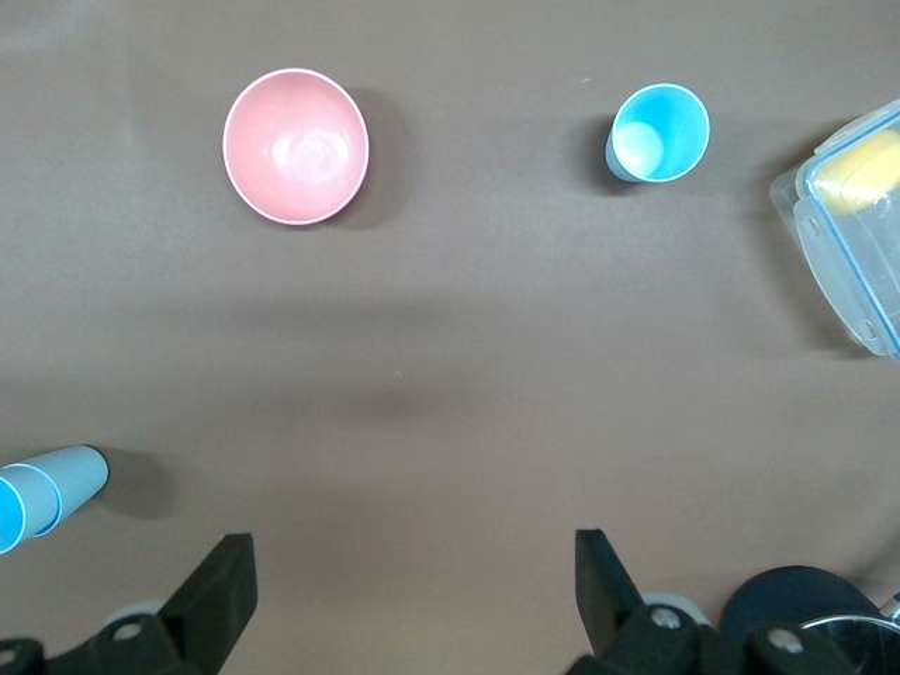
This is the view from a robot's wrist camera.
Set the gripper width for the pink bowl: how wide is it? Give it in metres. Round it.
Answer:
About 0.13 metres
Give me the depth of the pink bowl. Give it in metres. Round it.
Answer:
About 0.52 metres
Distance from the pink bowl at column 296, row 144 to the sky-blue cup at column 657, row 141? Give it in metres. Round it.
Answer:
About 0.34 metres
